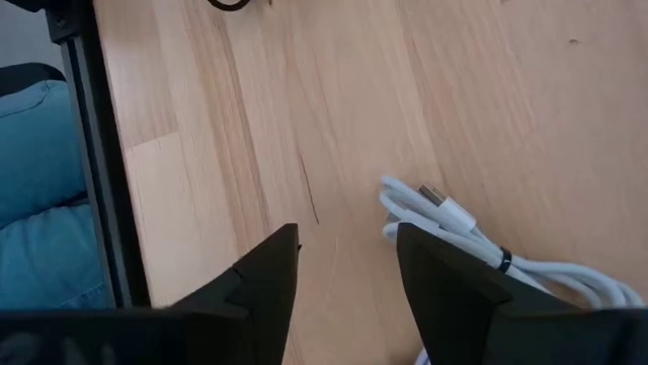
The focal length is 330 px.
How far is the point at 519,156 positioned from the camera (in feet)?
0.48

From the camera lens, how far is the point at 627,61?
0.14 m

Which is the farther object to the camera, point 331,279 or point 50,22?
point 50,22

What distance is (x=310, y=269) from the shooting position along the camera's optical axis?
171 millimetres

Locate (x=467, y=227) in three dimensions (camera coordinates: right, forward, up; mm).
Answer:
(63, 141, -19)

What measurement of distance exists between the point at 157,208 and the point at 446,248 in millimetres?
171

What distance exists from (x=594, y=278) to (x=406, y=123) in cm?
10.2

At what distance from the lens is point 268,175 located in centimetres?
17.7

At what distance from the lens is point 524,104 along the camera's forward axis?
0.482 feet

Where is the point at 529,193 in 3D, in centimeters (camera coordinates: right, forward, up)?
(9.3, 14.6, -0.4)

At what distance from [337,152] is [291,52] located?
60 mm

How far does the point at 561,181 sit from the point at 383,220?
80 mm

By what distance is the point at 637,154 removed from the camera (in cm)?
13.6

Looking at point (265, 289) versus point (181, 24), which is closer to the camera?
point (265, 289)

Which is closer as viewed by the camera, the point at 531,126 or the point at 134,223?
the point at 531,126

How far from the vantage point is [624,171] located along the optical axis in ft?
0.45

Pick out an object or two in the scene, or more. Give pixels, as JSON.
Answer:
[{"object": "white cable", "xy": [461, 238]}]

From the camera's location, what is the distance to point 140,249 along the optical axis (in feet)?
0.65
